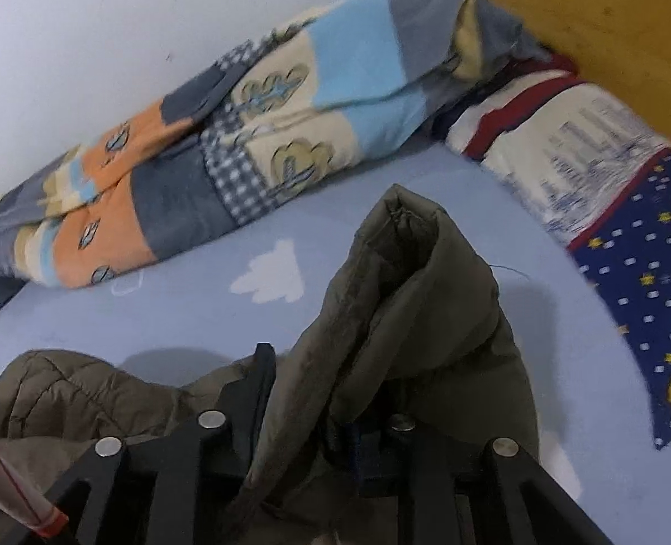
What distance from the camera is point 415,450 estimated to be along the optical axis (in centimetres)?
6.8

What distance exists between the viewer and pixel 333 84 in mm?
403

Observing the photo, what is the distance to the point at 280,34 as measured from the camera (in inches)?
17.11

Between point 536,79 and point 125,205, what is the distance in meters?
0.676

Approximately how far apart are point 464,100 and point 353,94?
0.710 feet

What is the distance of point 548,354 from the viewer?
10.47 inches

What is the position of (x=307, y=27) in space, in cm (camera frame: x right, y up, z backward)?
(-3.4, 36.5, -41.7)

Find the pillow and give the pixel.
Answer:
(657, 271)

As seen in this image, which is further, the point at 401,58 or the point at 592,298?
the point at 401,58

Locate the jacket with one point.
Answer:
(423,304)

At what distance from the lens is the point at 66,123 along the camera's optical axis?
0.627m

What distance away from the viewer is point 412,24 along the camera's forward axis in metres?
0.363

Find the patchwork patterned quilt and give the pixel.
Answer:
(199,148)

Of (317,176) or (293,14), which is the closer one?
(317,176)

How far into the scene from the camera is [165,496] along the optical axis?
48 millimetres

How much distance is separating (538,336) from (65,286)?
2.023 ft

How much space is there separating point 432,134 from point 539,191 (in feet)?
0.728

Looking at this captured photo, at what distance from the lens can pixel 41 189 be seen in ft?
1.413

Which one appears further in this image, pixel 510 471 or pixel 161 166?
pixel 161 166

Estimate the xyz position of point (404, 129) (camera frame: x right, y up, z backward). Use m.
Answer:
(0.099, 0.196, -0.439)
